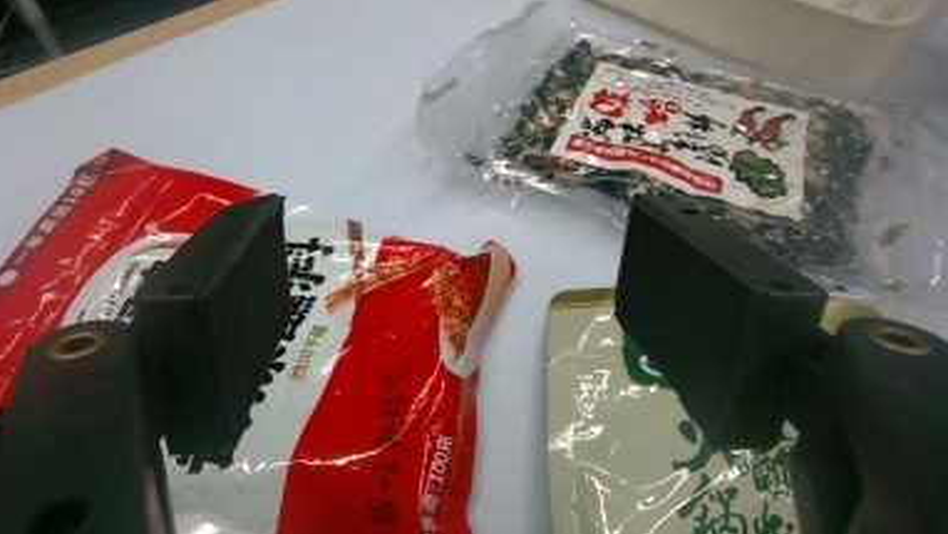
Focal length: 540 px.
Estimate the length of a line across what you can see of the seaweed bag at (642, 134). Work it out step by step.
Actual size: about 25.0 cm
Edge pixels: (437, 74), (918, 216)
Size in the image = sqrt((918 - 437)^2 + (216 - 74)^2) = 502 px
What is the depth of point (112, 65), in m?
0.37
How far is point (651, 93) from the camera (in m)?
0.31
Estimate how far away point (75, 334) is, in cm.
7.2
